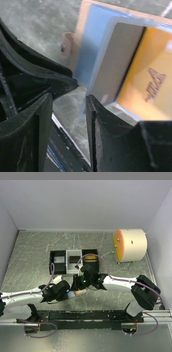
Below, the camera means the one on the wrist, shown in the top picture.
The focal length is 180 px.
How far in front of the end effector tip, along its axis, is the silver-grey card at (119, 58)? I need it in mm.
23 millimetres

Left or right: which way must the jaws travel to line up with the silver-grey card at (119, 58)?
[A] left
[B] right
B

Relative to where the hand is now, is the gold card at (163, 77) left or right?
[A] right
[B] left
A

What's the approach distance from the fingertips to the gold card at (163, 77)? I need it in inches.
0.7 inches

